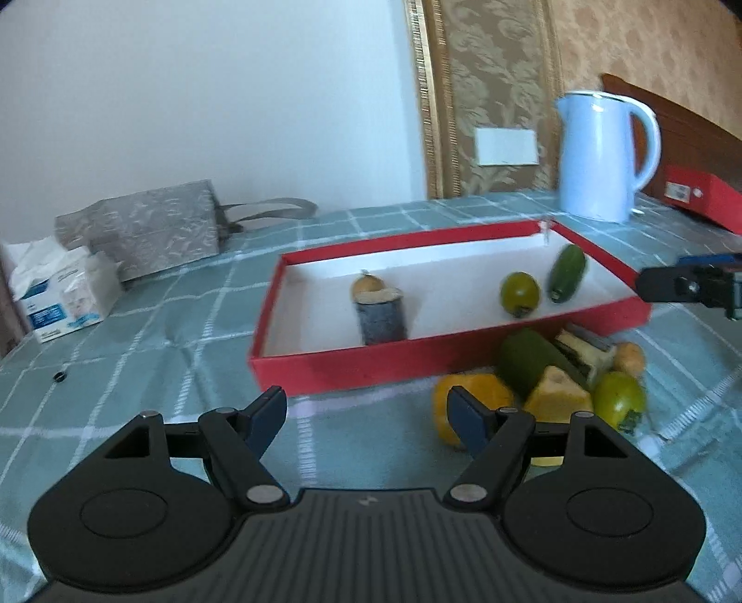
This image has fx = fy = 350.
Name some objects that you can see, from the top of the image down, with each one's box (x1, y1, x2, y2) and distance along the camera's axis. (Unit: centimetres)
1. light blue pitcher: [555, 90, 661, 223]; 47.0 cm
2. gray fabric box: [55, 180, 219, 281]; 43.5 cm
3. red and white tray: [248, 220, 651, 395]; 27.0 cm
4. dark green cucumber: [548, 244, 587, 303]; 26.8 cm
5. small brown round fruit: [351, 271, 386, 301]; 29.0 cm
6. green round fruit: [500, 272, 541, 319]; 25.3 cm
7. dark gray cylinder: [354, 289, 407, 345]; 23.8 cm
8. dark green cucumber: [496, 328, 588, 402]; 18.6 cm
9. small brown round fruit: [613, 342, 646, 378]; 17.5 cm
10. green round fruit: [592, 371, 646, 435]; 14.4 cm
11. yellow round fruit: [432, 373, 514, 449]; 17.3 cm

